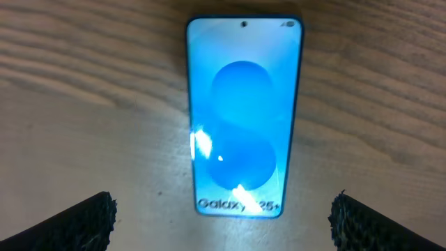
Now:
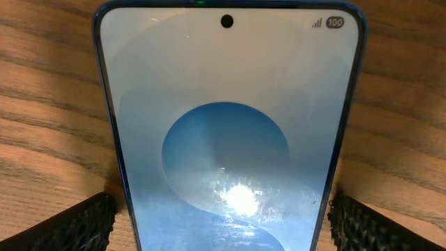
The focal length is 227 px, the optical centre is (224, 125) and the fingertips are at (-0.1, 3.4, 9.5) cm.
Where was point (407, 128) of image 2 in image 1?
[335, 78]
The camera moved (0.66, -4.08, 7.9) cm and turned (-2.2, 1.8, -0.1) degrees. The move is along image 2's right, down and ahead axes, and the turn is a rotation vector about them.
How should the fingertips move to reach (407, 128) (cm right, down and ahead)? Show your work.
Same point in image 1: (335, 78)
Lens distortion: small
Without the rotation = (335, 78) rotated by (2.2, -1.8, 0.1) degrees = (327, 70)
Shift in x = 327 - 407 = -80 px
Pixels from centre = 327 - 224 = 103 px
Depth = (focal length · move right - pixels from centre · move ahead) / shift = (227 · 0.66 - 103 · 7.9) / (-80) = (149.82 - 813.7) / (-80) = -663.88 / (-80) = 8.3 cm
Right of the camera = (x - centre x) · depth / focal length = (407 - 224) · 8.3 / 227 = 6.7 cm
Down from the camera = (y - centre y) · depth / focal length = (128 - 125) · 8.3 / 227 = 0.1 cm
Offset = (right, down, depth) - fingertips = (6.7, 0.1, 8.3) - (-0.1, 3.4, 9.5) = (6.8, -3.3, -1.2) cm
If I closed now, would that point be between the fingertips? no
